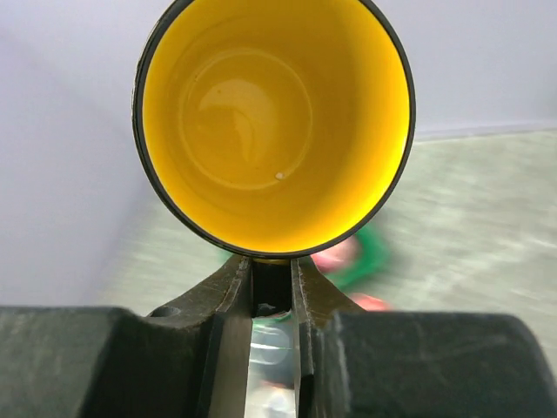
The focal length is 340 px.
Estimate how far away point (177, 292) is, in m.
0.691
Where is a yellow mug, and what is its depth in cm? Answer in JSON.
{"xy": [275, 106], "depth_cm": 15.2}
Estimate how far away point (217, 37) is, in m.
0.122
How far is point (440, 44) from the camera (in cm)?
47.8
